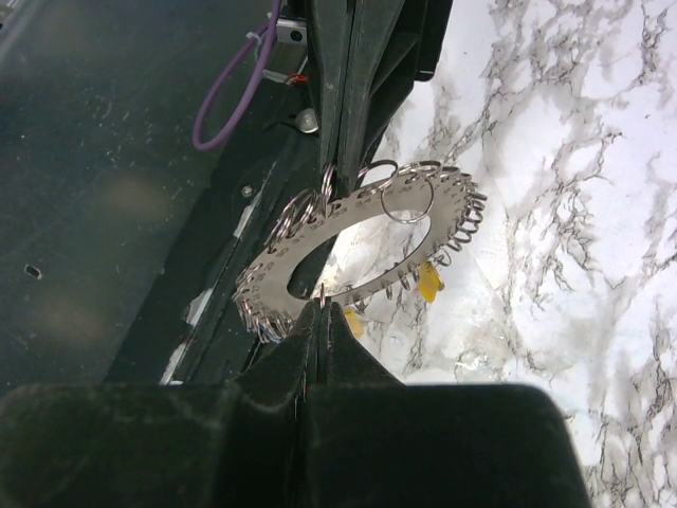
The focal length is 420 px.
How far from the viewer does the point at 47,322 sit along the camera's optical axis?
16.50 inches

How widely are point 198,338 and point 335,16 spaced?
0.331 meters

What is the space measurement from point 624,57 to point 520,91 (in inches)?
4.47

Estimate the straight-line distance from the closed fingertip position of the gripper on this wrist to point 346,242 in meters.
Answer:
0.262

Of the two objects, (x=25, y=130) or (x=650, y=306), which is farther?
(x=25, y=130)

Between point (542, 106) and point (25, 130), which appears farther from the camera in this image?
point (25, 130)

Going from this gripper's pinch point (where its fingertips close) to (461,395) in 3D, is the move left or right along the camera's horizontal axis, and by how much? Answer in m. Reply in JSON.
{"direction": "right", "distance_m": 0.016}

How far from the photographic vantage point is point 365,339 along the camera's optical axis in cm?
37.8

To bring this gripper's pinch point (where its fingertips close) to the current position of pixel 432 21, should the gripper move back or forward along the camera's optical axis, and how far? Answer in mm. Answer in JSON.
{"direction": "forward", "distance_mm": 27}

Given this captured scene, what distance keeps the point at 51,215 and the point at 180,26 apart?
10.80 inches

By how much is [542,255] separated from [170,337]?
0.359 meters

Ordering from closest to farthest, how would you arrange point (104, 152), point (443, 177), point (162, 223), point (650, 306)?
point (443, 177) → point (650, 306) → point (162, 223) → point (104, 152)

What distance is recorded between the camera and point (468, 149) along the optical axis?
16.58 inches

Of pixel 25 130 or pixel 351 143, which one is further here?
pixel 25 130

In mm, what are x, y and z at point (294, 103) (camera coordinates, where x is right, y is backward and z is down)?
(-51, -456, -168)

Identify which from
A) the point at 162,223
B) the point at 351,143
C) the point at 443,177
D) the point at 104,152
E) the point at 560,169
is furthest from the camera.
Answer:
the point at 104,152

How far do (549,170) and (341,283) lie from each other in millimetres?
232

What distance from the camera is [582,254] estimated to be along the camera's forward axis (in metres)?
0.378

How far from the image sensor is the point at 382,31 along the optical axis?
0.143m

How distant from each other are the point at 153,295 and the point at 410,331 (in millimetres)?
255

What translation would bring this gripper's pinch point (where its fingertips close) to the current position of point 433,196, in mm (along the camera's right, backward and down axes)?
(49, -45, -48)

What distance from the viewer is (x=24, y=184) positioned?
0.471 metres

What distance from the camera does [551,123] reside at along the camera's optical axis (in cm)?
41.8

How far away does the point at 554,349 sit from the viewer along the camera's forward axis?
35.7cm

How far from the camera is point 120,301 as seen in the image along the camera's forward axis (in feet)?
1.366

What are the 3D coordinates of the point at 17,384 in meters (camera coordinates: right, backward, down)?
(-0.319, -0.404, 0.126)

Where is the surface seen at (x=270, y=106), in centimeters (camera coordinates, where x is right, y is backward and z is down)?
(-7.9, -46.1, -16.7)
